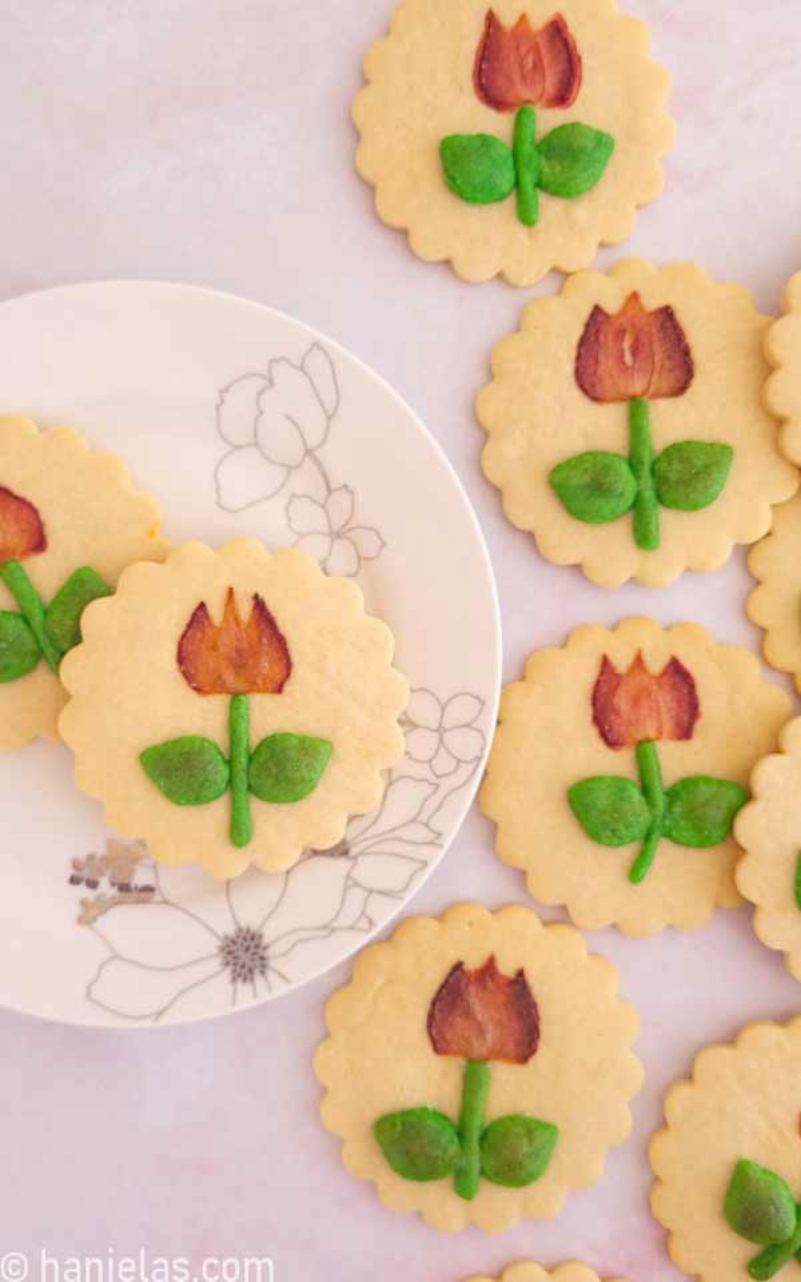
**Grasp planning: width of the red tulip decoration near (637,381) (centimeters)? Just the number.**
3.9

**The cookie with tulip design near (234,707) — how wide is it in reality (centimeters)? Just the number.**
7.0

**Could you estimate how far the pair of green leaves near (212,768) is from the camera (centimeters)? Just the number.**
38.4

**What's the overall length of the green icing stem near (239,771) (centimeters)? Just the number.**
3.1

